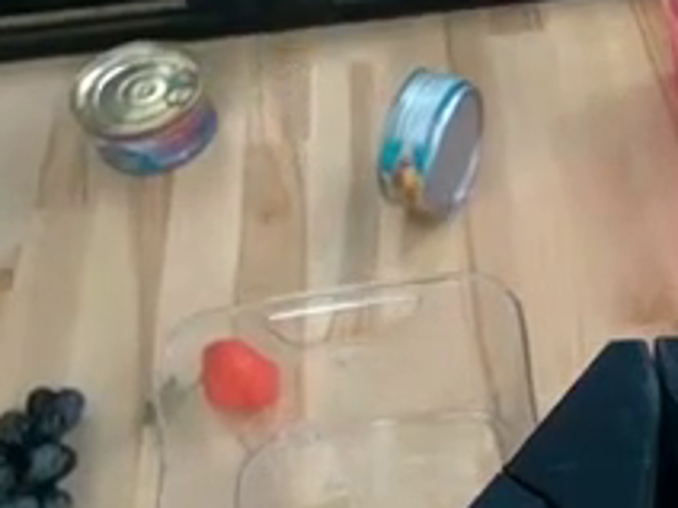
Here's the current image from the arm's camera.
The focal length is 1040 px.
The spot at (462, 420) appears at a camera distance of 56cm.
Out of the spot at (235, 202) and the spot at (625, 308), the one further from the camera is the spot at (235, 202).
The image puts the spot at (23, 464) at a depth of 55cm.
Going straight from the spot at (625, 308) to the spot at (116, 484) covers 29cm.
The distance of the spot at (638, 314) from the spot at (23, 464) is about 33cm.
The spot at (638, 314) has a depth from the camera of 58cm.
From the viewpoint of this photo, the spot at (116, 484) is 58cm away.
